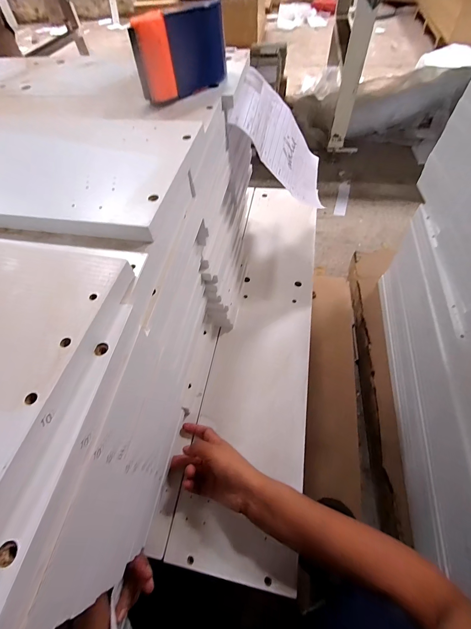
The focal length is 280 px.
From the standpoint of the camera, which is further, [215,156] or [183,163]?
[215,156]

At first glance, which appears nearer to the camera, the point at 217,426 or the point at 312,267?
the point at 217,426

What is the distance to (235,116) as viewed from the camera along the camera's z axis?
1.303 ft

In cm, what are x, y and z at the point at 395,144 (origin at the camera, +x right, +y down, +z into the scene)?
(95.2, -101.2, 166.6)

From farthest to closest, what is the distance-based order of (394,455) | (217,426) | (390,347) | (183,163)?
(390,347), (394,455), (217,426), (183,163)

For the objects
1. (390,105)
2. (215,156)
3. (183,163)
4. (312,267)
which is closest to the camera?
(183,163)

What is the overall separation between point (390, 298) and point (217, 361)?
618mm

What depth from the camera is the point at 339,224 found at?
1.325 meters

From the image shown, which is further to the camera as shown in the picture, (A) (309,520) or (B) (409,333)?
(B) (409,333)

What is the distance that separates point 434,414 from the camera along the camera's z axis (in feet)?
1.789

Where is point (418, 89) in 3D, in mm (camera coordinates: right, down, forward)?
(994, -1222, 1519)

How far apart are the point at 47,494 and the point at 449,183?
780 mm

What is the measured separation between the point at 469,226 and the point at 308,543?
57.0cm

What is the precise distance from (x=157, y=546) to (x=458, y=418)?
49.9 cm

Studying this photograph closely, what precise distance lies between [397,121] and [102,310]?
2.100 metres

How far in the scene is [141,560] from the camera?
0.307 m

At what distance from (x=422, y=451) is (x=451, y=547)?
15.5cm

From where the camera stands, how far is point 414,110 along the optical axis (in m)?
1.569

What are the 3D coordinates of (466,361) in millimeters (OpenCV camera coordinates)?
(389, 79, 471)

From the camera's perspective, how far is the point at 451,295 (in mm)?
538

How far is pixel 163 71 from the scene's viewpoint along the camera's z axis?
331mm

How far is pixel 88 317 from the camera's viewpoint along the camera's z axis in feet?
0.543

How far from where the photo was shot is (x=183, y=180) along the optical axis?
10.53 inches
